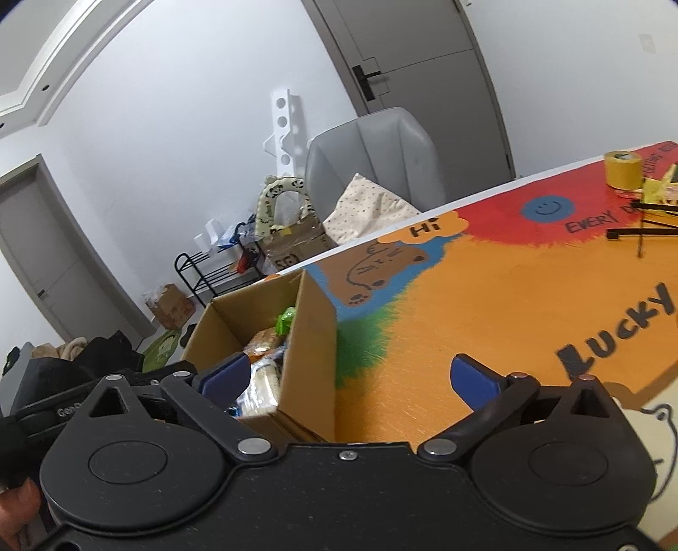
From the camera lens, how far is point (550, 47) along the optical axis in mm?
801

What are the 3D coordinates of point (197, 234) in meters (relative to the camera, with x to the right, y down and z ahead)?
(-1.135, -0.347, 2.198)

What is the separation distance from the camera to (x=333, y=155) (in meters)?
1.076

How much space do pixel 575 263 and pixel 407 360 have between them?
0.812ft

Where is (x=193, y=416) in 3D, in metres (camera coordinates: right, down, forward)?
(-0.038, 0.033, 0.066)

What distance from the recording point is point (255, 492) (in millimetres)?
44

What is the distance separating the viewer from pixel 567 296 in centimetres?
30.0

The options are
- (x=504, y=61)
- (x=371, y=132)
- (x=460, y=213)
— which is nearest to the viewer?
(x=460, y=213)

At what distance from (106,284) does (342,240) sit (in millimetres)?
2390

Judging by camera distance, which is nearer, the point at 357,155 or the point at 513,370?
the point at 513,370

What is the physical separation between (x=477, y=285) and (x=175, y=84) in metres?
2.193

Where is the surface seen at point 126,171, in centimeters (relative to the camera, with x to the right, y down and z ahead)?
(-168.5, -83.3, 189.4)

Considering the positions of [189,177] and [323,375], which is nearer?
[323,375]

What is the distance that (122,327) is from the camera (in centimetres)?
235.7

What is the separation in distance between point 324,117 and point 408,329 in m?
1.744

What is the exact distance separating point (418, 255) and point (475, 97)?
67.85 inches

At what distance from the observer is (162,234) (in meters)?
2.198

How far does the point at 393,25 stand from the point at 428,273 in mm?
1773

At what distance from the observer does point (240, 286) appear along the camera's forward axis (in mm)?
2375

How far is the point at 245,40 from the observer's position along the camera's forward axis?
4.772 feet

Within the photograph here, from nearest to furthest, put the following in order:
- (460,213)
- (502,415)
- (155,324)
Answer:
(502,415) < (460,213) < (155,324)

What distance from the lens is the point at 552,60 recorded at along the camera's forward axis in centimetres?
84.6

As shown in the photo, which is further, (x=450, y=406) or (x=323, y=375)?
(x=323, y=375)
